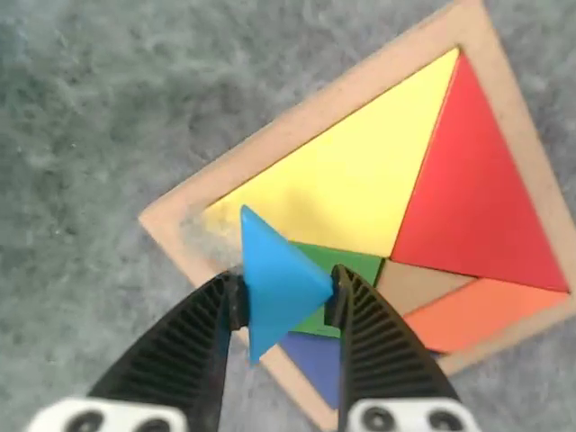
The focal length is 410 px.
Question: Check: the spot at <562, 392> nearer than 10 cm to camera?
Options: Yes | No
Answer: No

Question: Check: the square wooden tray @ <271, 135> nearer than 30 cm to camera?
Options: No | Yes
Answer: Yes

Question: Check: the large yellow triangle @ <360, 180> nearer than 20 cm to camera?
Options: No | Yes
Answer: Yes

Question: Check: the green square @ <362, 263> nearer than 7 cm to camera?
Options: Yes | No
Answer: No

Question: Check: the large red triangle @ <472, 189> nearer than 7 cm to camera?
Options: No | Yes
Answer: No

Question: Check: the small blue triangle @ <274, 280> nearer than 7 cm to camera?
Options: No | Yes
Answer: No

